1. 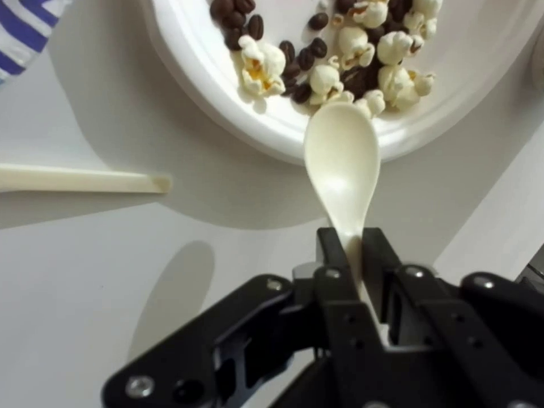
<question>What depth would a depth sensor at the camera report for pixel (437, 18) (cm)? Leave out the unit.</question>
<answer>22.1</answer>
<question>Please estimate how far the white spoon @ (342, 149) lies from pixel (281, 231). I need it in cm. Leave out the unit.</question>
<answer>8.4</answer>
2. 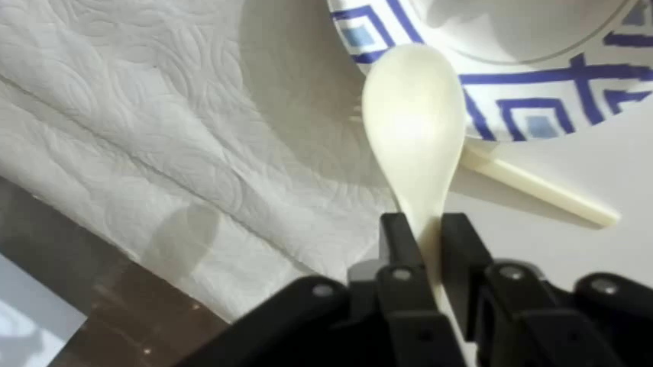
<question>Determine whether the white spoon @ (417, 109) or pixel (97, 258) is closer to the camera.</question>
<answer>white spoon @ (417, 109)</answer>
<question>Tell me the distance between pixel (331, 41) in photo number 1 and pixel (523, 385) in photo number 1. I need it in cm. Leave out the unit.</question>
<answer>17.5</answer>
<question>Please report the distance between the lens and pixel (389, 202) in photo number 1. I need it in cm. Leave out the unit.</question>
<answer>26.7</answer>
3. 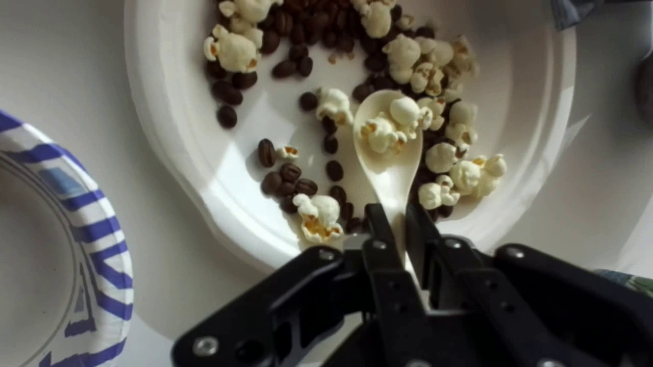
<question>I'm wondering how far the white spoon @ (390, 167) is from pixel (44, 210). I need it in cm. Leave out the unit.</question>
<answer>14.7</answer>
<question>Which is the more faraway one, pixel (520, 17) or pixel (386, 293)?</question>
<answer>pixel (520, 17)</answer>
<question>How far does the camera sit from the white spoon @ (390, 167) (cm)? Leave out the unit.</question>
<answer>18.0</answer>
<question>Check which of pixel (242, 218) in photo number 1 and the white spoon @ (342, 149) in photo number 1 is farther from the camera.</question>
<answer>pixel (242, 218) in photo number 1</answer>
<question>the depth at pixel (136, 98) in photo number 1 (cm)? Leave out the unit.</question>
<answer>18.3</answer>
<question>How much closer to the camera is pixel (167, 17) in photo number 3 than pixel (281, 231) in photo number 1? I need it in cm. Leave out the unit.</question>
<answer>10.2</answer>
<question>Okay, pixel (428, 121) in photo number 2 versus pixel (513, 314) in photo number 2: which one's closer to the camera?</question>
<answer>pixel (513, 314) in photo number 2</answer>
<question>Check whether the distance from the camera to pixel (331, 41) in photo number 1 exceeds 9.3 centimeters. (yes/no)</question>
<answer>Yes.</answer>
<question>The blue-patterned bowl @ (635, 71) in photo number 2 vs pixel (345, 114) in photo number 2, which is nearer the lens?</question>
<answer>blue-patterned bowl @ (635, 71) in photo number 2</answer>
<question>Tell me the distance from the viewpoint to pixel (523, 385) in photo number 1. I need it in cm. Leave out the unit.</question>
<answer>7.3</answer>
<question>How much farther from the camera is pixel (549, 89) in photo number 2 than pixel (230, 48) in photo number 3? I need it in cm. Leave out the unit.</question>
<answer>8.7</answer>
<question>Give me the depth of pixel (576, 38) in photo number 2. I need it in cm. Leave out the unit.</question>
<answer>24.2</answer>
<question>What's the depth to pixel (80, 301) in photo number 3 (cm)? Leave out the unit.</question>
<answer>14.7</answer>
